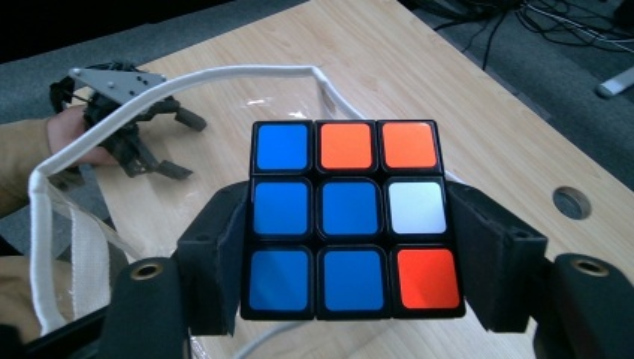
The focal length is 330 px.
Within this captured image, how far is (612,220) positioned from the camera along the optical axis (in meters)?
0.418

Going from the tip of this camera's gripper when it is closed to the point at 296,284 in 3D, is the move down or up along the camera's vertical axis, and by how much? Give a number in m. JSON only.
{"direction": "down", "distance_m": 0.020}

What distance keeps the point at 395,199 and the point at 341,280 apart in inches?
1.05

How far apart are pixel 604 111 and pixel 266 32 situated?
4.992ft

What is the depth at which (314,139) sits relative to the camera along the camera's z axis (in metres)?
0.099

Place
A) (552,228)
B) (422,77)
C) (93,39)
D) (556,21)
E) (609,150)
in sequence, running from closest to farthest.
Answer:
(552,228)
(422,77)
(609,150)
(93,39)
(556,21)

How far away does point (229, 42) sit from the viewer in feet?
1.843

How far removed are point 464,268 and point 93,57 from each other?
5.841 feet

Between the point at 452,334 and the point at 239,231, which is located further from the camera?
the point at 452,334

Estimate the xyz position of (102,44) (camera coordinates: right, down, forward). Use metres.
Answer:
(-0.974, -0.615, 1.467)

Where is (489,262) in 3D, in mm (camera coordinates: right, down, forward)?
(38, 18, 72)

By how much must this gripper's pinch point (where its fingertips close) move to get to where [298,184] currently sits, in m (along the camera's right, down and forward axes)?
(-0.014, -0.005, -0.020)

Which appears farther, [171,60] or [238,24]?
[238,24]

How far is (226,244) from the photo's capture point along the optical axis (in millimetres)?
70

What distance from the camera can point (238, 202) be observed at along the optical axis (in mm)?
85

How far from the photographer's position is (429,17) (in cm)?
164.7

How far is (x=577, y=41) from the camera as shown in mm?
1574

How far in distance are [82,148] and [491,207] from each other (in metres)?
0.240

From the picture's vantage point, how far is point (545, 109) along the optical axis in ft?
4.454

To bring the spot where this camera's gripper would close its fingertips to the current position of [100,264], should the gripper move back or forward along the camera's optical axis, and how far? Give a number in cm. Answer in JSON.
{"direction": "forward", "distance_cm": 11.7}

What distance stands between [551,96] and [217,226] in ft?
5.644

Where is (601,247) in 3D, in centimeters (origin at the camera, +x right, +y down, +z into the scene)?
(35.4, 8.5, 40.0)

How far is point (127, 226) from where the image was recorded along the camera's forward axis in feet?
1.310

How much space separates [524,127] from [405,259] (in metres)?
0.505

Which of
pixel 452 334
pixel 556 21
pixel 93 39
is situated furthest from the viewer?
pixel 556 21

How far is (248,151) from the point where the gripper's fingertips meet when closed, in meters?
0.361

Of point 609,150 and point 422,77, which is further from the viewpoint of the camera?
point 609,150
